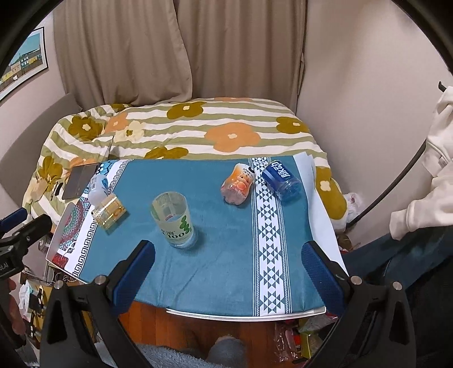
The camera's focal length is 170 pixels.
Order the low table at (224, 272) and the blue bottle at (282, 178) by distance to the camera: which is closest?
The low table.

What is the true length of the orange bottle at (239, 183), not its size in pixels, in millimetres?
98mm.

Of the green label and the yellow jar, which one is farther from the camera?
The yellow jar.

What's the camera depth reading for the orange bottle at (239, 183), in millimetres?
369mm.

